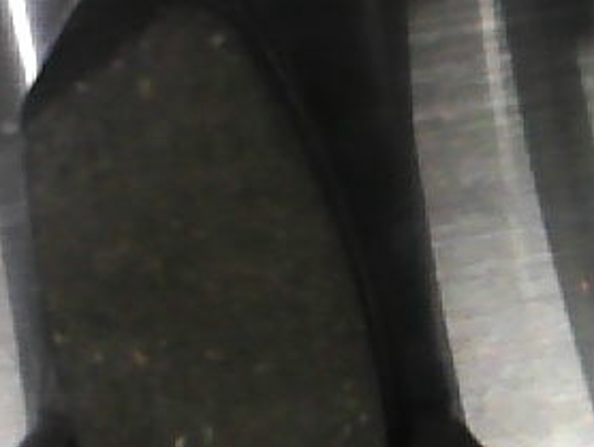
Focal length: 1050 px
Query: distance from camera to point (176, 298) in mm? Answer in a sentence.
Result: The depth of point (176, 298) is 109 millimeters.
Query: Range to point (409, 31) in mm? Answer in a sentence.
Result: In camera coordinates, point (409, 31) has a depth of 121 millimeters.
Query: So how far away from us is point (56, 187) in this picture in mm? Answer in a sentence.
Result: The distance between the lens and point (56, 187) is 107 millimeters.
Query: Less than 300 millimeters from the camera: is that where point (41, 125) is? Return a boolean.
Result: true
